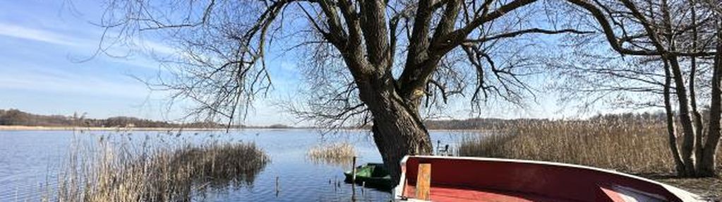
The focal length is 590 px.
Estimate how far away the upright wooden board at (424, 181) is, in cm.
545.3
